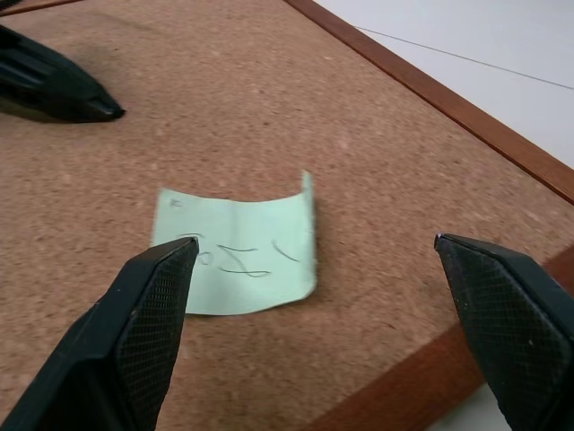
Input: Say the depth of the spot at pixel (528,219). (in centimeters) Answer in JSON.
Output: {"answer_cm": 14.8}
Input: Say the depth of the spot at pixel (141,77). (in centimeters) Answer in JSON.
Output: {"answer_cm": 21.9}
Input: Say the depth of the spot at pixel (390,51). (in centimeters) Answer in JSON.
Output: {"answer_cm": 23.2}
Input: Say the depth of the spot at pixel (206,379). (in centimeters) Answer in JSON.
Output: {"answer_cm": 11.0}
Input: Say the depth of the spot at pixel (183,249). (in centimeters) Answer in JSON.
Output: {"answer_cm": 9.5}
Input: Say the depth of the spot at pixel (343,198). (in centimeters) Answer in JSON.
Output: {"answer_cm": 15.6}
